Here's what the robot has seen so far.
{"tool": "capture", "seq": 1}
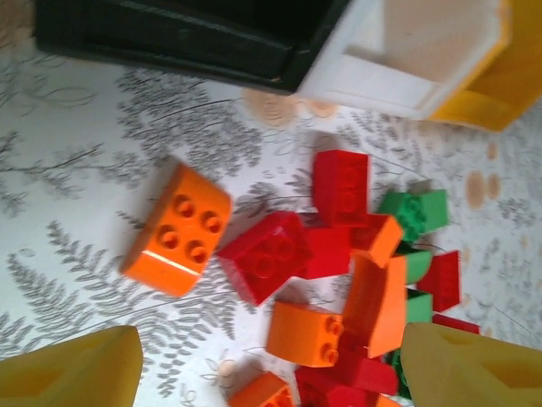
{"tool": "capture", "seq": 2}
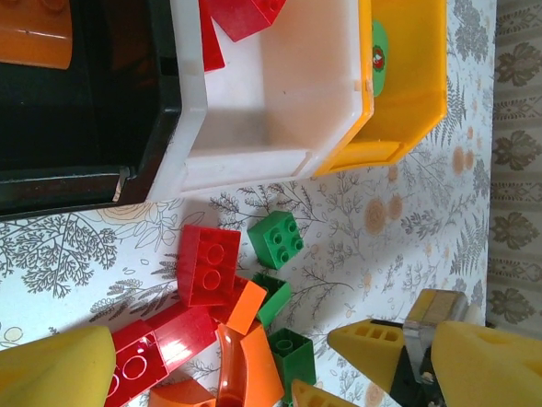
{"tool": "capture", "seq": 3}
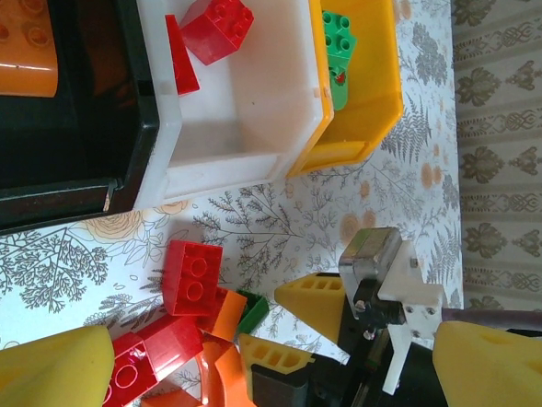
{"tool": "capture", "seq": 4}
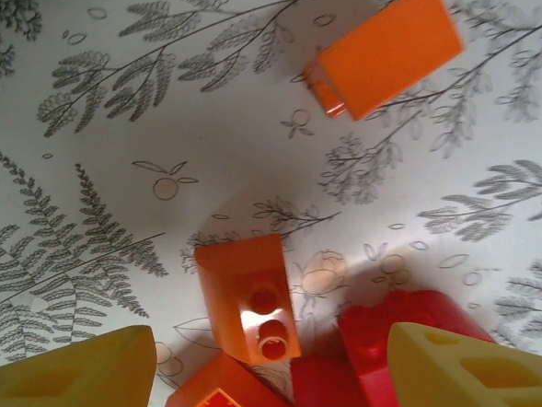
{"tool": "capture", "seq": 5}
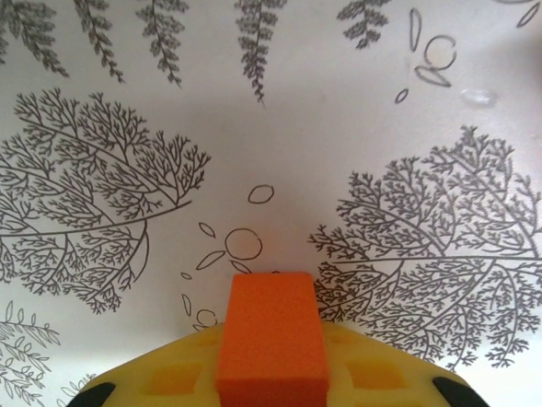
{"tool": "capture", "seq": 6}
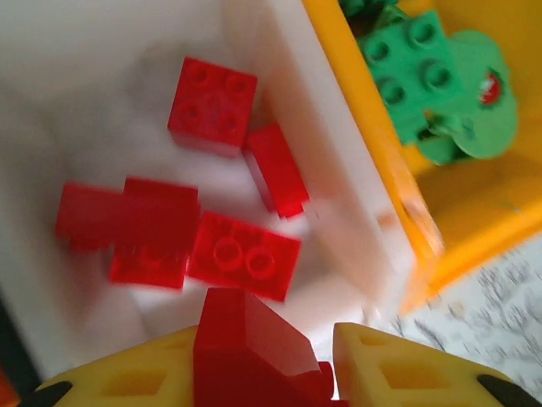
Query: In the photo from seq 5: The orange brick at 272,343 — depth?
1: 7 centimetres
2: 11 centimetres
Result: 1
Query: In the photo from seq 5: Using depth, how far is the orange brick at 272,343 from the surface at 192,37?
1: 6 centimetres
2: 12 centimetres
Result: 1
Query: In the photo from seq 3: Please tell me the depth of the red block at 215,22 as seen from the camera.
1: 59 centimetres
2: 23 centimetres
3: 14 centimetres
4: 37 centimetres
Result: 2
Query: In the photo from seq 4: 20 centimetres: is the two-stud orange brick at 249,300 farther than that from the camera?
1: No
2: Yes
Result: 1
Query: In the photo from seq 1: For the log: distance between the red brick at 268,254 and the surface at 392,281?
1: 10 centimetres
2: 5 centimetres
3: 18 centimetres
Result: 1
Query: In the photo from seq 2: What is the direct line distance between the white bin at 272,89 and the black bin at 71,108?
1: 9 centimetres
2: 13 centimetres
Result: 2
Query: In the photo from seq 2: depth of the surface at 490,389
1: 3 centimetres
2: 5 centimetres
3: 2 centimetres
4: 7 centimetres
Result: 4
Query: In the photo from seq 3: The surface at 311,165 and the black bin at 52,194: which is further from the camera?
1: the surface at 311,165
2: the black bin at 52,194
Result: 1
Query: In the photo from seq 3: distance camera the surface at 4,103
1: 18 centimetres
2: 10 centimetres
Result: 1
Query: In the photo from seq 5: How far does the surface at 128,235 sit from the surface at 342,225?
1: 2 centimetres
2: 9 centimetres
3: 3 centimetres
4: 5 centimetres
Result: 4
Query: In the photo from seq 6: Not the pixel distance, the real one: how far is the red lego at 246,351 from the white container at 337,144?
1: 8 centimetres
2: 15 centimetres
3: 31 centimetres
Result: 1
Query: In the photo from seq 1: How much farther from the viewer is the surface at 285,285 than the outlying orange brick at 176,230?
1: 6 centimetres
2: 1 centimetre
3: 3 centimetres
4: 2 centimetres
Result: 1
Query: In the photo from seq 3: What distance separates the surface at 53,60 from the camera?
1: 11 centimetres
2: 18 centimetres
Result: 2
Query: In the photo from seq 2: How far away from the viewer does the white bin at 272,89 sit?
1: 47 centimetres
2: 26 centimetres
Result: 2
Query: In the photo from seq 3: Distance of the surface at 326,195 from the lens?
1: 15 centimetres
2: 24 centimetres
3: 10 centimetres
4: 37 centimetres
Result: 4
